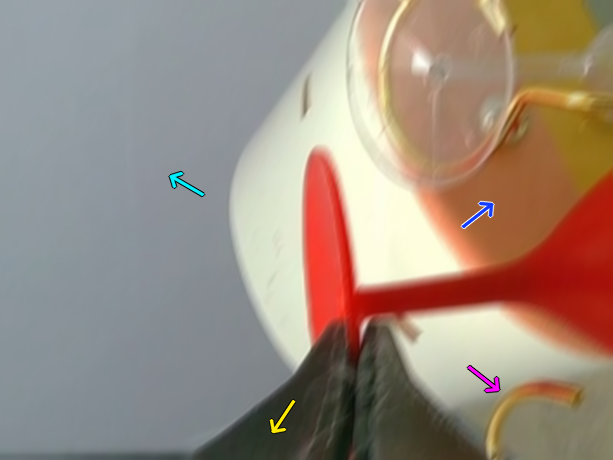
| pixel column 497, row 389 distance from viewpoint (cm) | 31.7 |
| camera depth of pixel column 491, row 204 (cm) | 25.8 |
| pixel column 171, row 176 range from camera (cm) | 56.9 |
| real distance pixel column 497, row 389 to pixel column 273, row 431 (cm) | 25.2 |
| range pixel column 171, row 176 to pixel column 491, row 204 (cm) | 36.2 |
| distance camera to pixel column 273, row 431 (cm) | 8.9 |
